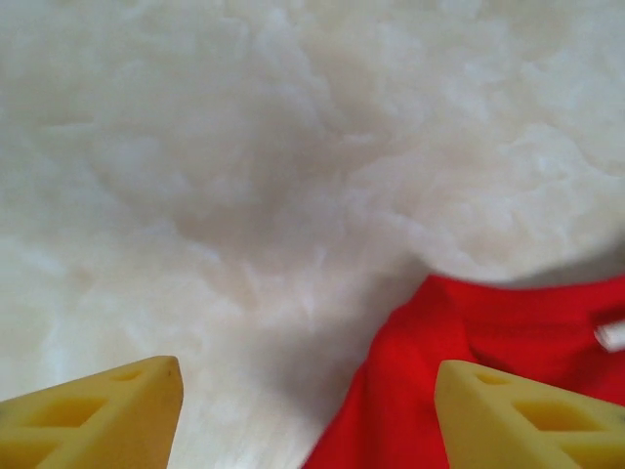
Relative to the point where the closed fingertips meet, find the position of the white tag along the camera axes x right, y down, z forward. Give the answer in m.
(0.126, 0.006, 0.064)
